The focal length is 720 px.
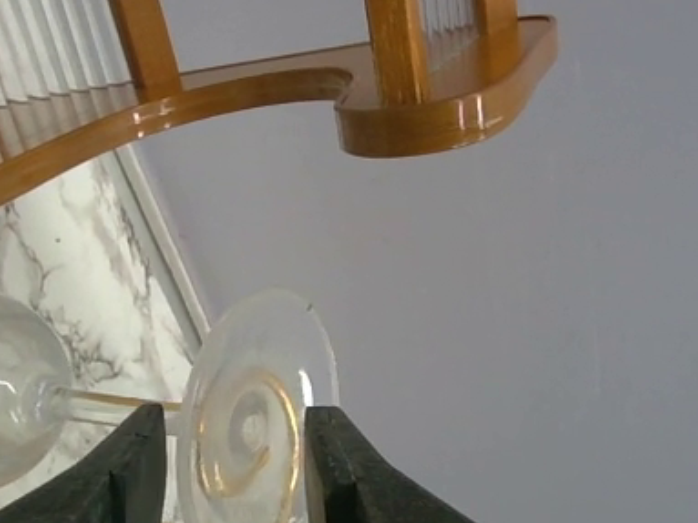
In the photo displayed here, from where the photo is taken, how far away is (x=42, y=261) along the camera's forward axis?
427 millimetres

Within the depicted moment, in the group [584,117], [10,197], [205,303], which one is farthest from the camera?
[205,303]

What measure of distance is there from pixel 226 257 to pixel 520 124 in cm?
24.3

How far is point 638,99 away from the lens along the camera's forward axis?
395mm

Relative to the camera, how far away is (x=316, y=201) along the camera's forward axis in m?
0.50

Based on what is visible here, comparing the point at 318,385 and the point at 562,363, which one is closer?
the point at 318,385

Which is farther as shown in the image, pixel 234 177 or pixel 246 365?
pixel 234 177

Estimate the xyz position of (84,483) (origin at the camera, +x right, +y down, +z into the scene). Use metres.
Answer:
(-0.036, 0.030, 0.093)

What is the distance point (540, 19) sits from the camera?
234mm

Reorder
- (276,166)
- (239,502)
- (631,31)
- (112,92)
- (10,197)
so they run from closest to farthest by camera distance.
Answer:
(239,502)
(10,197)
(112,92)
(631,31)
(276,166)

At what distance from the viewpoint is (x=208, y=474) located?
0.15 meters

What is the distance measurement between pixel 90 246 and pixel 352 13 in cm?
22.1

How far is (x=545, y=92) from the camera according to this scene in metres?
0.41

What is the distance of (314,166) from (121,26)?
0.715 feet

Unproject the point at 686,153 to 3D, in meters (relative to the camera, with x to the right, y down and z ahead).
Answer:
(0.176, -0.055, 0.403)

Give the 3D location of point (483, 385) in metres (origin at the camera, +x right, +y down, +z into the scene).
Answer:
(0.100, 0.093, 0.543)

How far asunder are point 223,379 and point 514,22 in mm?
143

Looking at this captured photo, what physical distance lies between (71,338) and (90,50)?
0.24 m

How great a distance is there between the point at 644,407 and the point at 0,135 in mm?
443

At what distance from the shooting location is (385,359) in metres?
0.56

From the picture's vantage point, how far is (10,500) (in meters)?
0.40

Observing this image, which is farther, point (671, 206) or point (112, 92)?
point (671, 206)

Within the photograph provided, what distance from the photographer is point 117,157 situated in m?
0.49
